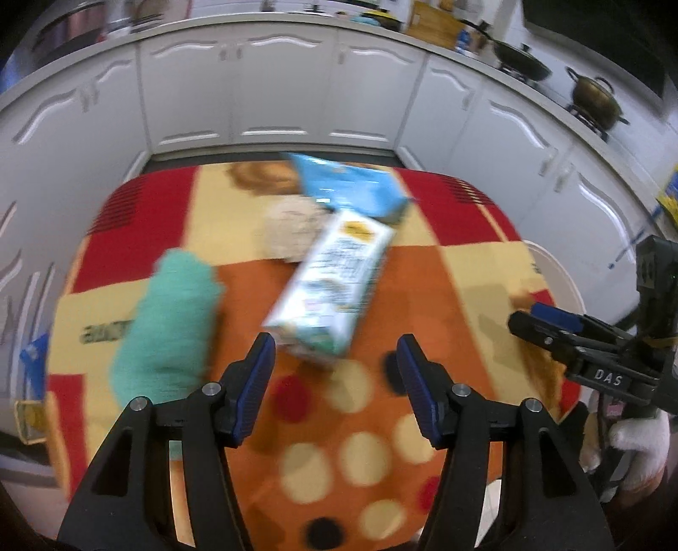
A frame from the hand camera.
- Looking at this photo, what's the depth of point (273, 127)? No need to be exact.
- roughly 114 cm
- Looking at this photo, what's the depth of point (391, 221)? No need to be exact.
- roughly 27 cm
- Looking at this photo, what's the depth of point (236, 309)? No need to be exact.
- roughly 19 cm
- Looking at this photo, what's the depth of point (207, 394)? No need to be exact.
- roughly 7 cm
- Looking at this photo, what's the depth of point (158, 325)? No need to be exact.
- roughly 12 cm
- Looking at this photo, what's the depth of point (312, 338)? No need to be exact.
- roughly 15 cm
